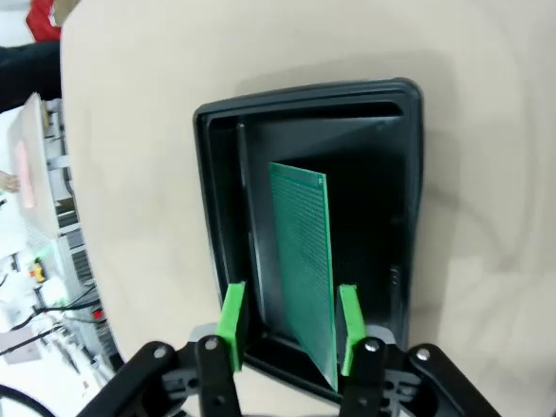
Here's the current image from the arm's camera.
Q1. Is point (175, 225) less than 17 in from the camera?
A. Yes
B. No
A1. A. Yes

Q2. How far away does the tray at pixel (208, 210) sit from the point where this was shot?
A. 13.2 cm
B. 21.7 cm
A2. B. 21.7 cm

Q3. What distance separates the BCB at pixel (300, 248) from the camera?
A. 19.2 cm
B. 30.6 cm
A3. A. 19.2 cm

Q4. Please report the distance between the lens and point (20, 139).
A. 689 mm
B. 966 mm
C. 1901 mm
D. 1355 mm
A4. D. 1355 mm

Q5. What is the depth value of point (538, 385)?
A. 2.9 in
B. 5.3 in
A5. B. 5.3 in

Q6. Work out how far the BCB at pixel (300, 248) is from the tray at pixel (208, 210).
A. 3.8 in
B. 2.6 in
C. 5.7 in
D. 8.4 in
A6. B. 2.6 in

